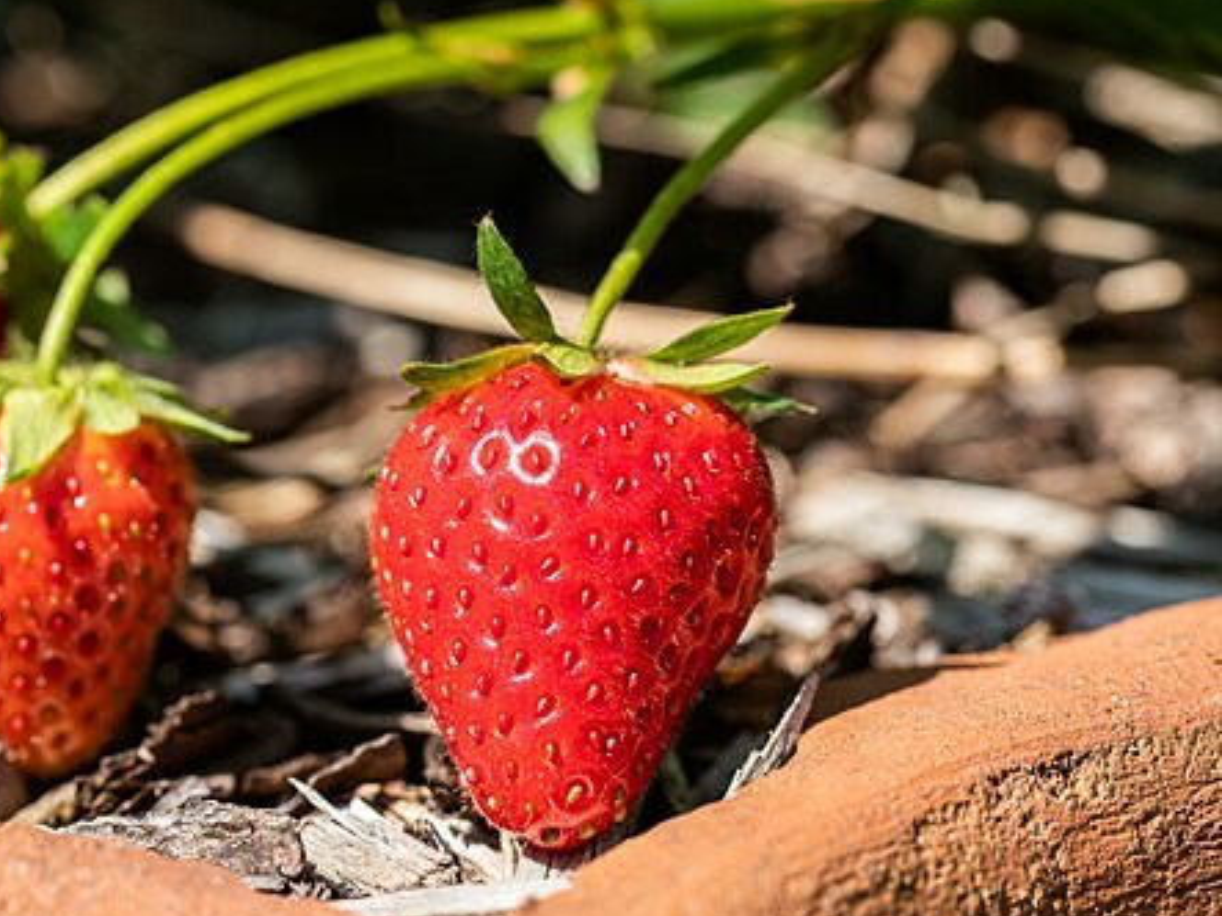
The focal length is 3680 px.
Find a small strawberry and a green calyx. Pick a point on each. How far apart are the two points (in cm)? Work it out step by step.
Small strawberry: at (569, 558), depth: about 24.7 cm
Green calyx: at (586, 360), depth: about 25.2 cm
Difference in the image plane: about 1.4 cm
Depth difference = 25.2 - 24.7 = 0.5 cm
Distance = sqrt(difference in the image plane^2 + depth difference^2) = sqrt(1.4^2 + 0.5^2) = 1.5 cm
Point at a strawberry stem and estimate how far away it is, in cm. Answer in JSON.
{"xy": [315, 70], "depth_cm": 29.7}
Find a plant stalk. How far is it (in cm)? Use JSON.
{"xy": [268, 120], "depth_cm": 29.5}
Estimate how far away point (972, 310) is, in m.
0.373
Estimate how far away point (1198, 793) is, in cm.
24.7
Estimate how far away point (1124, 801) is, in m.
0.246
